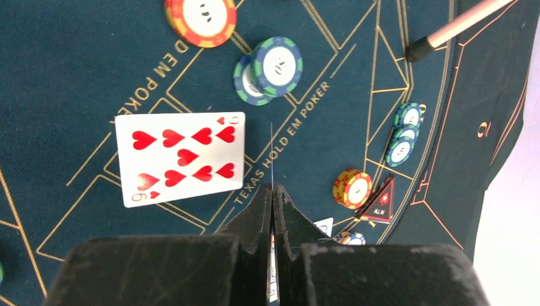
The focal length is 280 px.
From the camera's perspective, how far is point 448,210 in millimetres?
464

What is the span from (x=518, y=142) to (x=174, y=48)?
602 mm

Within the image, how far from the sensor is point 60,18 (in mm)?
144

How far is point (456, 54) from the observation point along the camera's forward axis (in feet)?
1.134

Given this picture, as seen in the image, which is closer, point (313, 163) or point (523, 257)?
point (313, 163)

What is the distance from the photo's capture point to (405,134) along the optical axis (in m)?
0.313

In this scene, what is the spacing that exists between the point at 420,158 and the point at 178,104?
315 millimetres

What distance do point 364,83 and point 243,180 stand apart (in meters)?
0.153

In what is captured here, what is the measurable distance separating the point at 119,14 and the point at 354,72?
0.642 ft

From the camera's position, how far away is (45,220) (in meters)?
0.165

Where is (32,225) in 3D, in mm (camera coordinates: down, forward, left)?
(41, 162, 144)

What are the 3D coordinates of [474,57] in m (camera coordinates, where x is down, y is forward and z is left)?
(-0.136, 0.372, -0.271)

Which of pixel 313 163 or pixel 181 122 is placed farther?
pixel 313 163

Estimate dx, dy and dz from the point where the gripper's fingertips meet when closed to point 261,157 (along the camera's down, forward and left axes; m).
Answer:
(-0.026, 0.085, 0.010)

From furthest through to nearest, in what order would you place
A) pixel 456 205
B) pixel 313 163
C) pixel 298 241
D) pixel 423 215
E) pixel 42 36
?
pixel 456 205 > pixel 423 215 > pixel 313 163 > pixel 42 36 > pixel 298 241

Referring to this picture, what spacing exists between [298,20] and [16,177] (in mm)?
211

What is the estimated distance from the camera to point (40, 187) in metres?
0.159

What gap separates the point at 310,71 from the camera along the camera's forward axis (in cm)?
23.6

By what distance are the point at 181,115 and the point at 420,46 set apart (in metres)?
0.244

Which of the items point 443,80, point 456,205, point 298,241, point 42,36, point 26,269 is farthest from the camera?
point 456,205

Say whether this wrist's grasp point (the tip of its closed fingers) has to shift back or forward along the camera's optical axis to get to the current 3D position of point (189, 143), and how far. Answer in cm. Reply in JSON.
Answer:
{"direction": "forward", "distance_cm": 4.9}

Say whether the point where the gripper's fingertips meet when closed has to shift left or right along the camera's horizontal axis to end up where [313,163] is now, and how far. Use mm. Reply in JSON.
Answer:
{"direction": "right", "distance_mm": 39}

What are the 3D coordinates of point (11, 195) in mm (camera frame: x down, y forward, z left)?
(22, 153, 148)

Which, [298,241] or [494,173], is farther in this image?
[494,173]

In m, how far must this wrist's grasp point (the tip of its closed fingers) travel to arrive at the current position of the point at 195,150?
0.083

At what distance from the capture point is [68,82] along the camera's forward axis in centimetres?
15.3

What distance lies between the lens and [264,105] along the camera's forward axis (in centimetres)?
22.1
